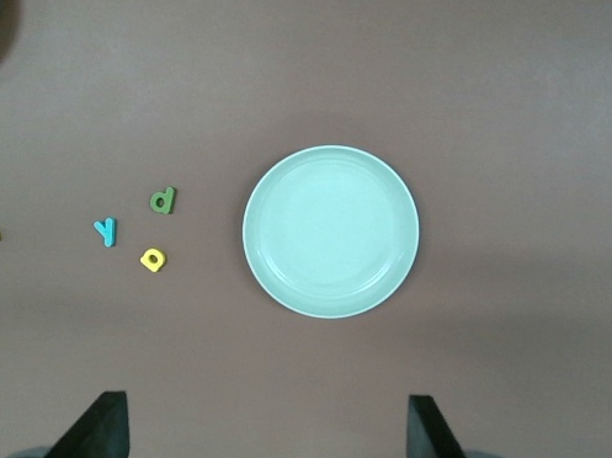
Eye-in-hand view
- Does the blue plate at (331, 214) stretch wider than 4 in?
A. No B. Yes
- B
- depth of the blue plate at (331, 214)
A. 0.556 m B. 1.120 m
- A
